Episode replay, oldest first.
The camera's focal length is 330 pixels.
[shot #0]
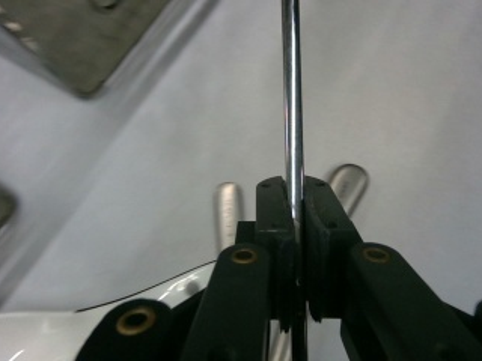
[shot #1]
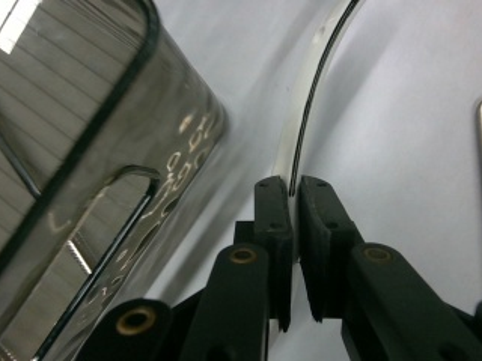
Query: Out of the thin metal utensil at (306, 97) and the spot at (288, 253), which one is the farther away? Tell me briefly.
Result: The thin metal utensil at (306, 97) is further away.
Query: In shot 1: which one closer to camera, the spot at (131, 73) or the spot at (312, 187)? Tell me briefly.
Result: It's the spot at (131, 73).
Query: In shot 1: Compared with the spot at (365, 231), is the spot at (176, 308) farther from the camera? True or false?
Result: False.
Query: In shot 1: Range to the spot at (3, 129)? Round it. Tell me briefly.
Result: It's 16 cm away.
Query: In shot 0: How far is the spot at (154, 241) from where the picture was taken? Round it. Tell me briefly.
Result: The camera is 16 cm from the spot at (154, 241).
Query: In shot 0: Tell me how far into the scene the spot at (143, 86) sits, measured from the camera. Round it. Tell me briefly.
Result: Maybe 18 cm.
